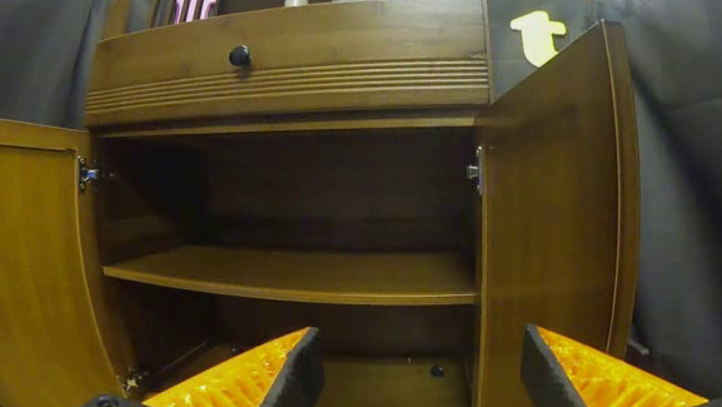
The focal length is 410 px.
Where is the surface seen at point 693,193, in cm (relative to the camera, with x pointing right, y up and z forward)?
(83.7, 0.5, 77.0)

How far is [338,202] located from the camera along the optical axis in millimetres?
896

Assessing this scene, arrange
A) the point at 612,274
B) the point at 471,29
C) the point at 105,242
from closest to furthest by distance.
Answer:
the point at 612,274 → the point at 471,29 → the point at 105,242

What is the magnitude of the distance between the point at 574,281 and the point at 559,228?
0.04m

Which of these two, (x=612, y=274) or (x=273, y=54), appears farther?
(x=273, y=54)

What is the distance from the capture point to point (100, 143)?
544mm

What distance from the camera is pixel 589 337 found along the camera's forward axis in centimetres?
16.1

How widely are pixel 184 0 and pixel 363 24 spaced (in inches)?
22.94

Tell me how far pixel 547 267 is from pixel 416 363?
2.326 ft

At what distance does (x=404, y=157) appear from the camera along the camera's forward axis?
86.2cm

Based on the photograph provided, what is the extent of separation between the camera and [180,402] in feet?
0.31

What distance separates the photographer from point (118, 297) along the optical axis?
590mm

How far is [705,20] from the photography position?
23.75 inches

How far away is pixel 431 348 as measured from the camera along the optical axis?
883 millimetres

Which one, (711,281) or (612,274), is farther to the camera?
(711,281)

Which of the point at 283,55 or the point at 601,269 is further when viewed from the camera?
the point at 283,55

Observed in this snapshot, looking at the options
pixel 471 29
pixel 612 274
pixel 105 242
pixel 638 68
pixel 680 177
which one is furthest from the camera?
pixel 638 68

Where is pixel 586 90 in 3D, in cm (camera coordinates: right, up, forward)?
(10.4, 5.8, 15.9)

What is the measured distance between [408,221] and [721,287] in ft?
2.64

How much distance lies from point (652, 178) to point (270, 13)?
43.51 inches

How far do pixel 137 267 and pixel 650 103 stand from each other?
133.5 cm

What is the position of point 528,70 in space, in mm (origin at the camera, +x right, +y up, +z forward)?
(559, 505, 1205)

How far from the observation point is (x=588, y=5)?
121.0 cm
